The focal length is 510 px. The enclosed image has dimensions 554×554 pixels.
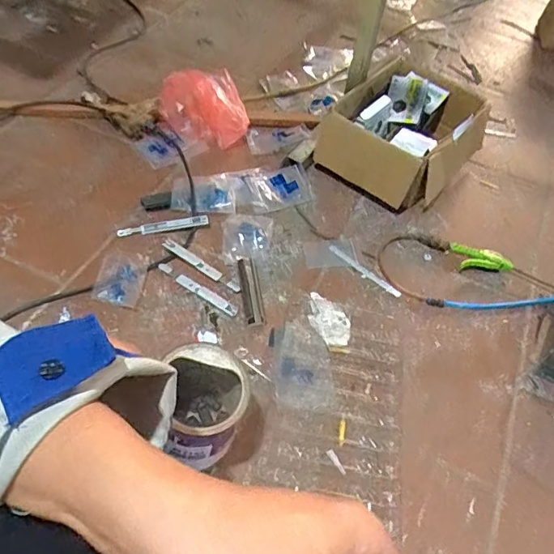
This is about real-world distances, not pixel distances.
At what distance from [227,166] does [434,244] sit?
1.643 feet

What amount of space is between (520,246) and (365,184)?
1.222 ft

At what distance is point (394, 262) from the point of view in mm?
1036

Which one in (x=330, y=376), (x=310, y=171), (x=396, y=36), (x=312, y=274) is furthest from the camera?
(x=396, y=36)

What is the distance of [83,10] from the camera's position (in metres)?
1.575

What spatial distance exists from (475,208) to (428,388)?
1.662ft

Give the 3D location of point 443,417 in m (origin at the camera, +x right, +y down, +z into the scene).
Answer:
(0.276, 0.233, 0.839)

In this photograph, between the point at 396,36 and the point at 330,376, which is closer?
the point at 330,376

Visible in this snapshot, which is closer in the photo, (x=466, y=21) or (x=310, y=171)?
(x=310, y=171)

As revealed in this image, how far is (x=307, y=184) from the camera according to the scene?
112.0cm

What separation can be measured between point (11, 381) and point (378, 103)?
3.356 feet

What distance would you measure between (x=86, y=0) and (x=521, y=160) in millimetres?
1300

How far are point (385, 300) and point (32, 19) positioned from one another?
1.408 metres

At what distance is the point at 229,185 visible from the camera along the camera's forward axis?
1.082 metres

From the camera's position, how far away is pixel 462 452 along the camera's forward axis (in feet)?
2.654

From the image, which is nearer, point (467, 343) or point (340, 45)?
point (467, 343)

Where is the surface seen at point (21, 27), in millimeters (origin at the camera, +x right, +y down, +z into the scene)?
(-713, -695, 1413)

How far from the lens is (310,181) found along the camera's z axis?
3.695 ft

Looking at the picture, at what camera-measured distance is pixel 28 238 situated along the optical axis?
1.013 metres

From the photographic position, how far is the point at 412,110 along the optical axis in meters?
1.145

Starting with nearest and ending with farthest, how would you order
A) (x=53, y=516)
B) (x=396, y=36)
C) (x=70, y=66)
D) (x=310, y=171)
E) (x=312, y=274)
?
(x=53, y=516) < (x=312, y=274) < (x=310, y=171) < (x=70, y=66) < (x=396, y=36)

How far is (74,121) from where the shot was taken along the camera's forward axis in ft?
4.027

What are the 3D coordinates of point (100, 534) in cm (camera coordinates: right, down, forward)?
(-7.9, 11.5, 22.6)
